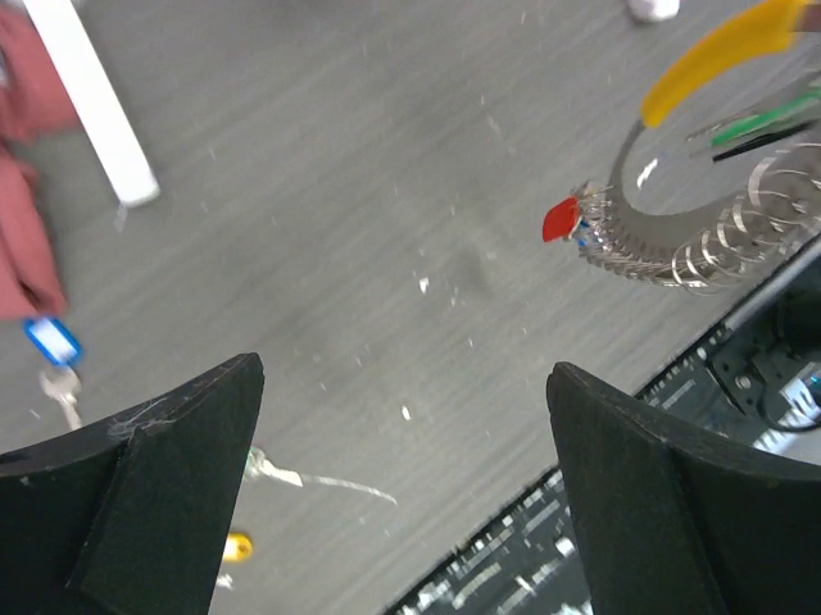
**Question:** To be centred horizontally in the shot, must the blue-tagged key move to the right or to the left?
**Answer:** right

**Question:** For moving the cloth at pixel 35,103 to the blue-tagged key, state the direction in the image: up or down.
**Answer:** down

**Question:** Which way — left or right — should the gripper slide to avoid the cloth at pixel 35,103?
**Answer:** right

